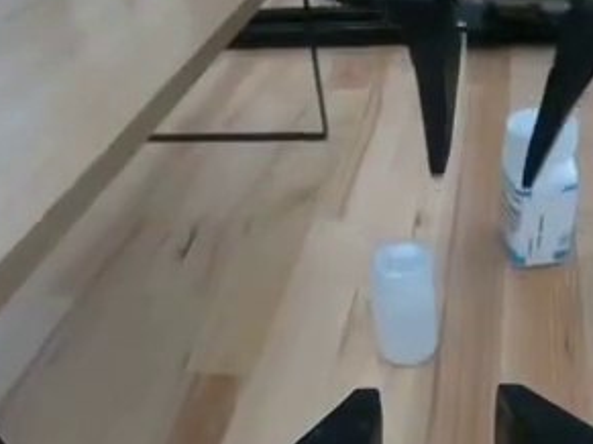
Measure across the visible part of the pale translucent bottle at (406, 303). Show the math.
Real span ≈ 3.0 cm
Endpoints: (371, 303), (435, 303)
Span in pixels = 435 - 371 = 64 px
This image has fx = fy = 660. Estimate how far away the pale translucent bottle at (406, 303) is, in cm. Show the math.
Distance from the camera = focal length × real span / span in pixels = 660 × 3.0 / 64 = 30.9 cm
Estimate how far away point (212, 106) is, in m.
0.63
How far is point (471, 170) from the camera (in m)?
0.50
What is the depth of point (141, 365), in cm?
36.8
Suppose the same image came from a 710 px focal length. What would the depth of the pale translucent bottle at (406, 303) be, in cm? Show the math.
Distance from the camera = focal length × real span / span in pixels = 710 × 3.0 / 64 = 33.3 cm
